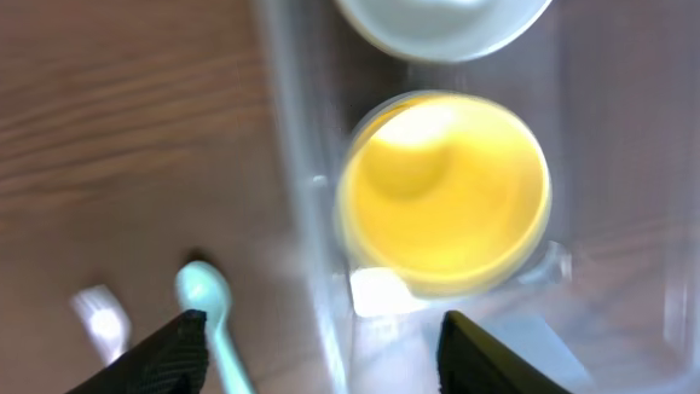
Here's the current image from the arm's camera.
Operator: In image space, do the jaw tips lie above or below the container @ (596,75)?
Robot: Below.
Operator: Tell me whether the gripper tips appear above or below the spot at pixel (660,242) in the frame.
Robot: Below.
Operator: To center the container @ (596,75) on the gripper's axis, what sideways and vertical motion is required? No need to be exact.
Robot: Right by 18 cm, up by 3 cm.
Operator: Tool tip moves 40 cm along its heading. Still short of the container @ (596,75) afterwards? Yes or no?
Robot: No.
